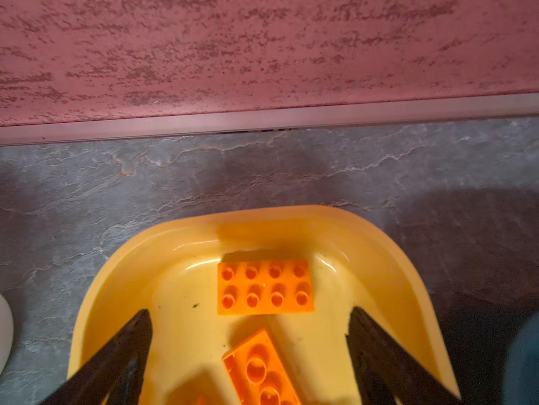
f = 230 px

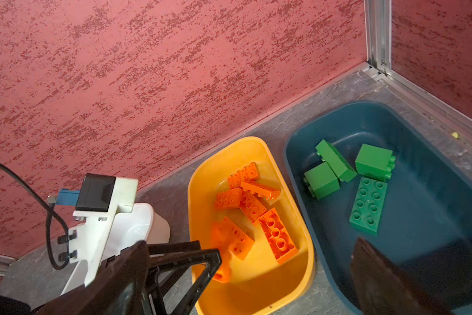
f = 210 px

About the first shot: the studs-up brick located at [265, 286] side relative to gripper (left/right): right
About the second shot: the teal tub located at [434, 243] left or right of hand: right
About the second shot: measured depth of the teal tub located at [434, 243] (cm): 23
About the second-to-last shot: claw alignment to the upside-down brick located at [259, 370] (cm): right by 1; down by 6
